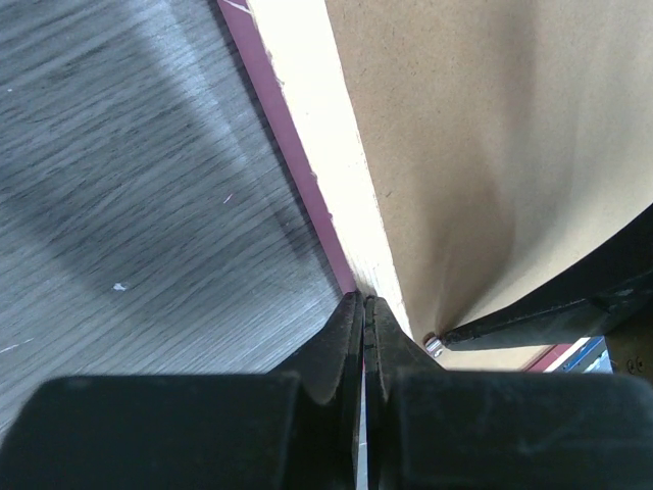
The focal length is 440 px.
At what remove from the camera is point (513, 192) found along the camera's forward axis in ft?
0.609

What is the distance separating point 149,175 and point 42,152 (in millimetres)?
21

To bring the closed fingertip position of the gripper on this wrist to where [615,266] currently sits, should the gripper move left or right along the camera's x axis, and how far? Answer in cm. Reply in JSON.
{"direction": "right", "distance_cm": 9.1}

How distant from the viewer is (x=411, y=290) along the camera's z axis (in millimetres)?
184

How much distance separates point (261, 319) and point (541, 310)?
108 mm

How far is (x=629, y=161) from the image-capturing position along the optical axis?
22.5 cm

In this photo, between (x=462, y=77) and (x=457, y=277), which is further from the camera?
(x=457, y=277)

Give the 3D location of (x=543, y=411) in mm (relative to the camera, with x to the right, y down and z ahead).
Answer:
(16, 12, 30)

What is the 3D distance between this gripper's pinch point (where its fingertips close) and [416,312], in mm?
54

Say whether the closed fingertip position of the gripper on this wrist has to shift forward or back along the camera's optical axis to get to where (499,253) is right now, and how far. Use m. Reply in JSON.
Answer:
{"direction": "forward", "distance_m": 0.056}

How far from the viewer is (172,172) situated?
11.2cm

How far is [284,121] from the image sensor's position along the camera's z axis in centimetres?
11.3

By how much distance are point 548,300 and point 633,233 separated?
0.131ft

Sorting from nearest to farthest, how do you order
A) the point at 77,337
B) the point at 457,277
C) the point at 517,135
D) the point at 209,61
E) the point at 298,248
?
the point at 209,61, the point at 77,337, the point at 298,248, the point at 517,135, the point at 457,277

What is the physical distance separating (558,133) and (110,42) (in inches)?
6.61

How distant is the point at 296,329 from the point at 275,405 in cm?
13.5

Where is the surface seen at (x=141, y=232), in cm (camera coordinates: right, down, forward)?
(-4.6, -0.3, 11.6)

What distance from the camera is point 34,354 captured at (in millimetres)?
119

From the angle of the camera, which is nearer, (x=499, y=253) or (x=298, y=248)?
(x=298, y=248)

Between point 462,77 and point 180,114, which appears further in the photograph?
point 462,77

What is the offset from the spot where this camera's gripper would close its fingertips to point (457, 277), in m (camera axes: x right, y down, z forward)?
(0.048, -0.004, 0.048)

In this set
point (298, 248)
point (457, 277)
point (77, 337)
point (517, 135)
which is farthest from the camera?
point (457, 277)

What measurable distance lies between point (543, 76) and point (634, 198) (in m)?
0.151

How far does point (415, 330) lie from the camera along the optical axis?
0.199 meters

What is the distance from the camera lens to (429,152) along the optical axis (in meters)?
0.147

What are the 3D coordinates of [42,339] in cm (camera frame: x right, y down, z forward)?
(-7.2, 2.4, 11.8)

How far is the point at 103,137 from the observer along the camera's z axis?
0.100 metres
